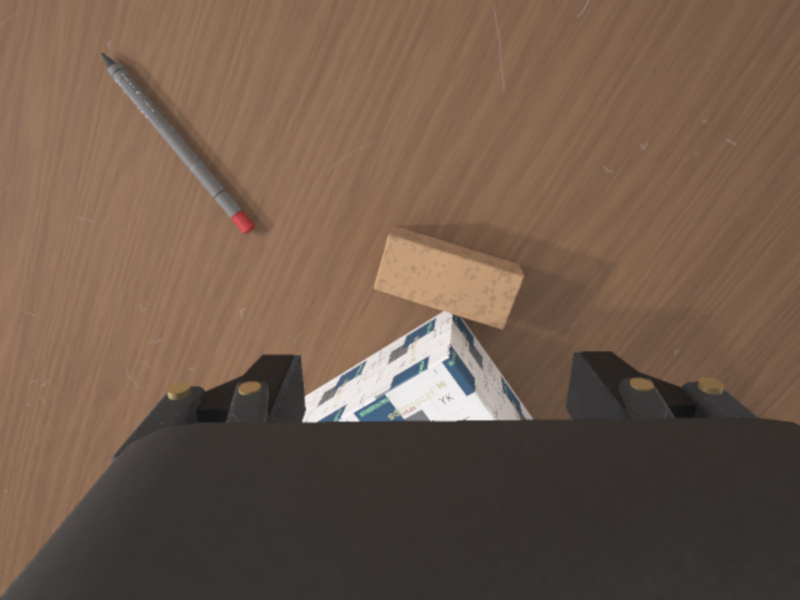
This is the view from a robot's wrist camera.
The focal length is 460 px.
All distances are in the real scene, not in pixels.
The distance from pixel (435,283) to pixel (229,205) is 0.131 m.
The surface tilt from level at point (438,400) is 0 degrees.
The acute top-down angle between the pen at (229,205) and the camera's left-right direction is 52 degrees.
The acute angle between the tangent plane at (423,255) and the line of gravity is 90 degrees.
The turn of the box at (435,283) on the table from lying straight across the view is 16 degrees.
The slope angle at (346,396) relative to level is 90 degrees.
